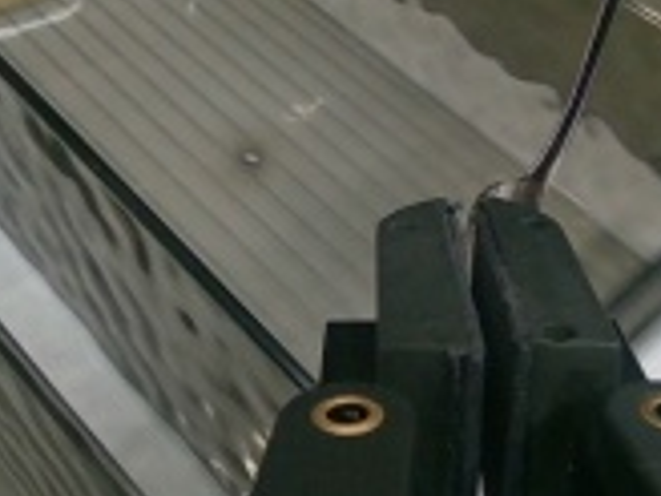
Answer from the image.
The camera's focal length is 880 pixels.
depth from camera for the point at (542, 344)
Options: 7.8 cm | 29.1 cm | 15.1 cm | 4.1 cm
7.8 cm
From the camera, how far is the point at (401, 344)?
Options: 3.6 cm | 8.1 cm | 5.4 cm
8.1 cm
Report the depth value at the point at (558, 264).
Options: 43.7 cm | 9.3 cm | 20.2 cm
9.3 cm
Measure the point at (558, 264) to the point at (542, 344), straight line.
1.7 cm
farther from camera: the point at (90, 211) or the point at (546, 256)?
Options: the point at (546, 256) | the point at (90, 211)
the point at (90, 211)
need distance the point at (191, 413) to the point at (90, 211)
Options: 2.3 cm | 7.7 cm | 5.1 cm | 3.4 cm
5.1 cm
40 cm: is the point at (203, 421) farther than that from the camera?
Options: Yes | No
No
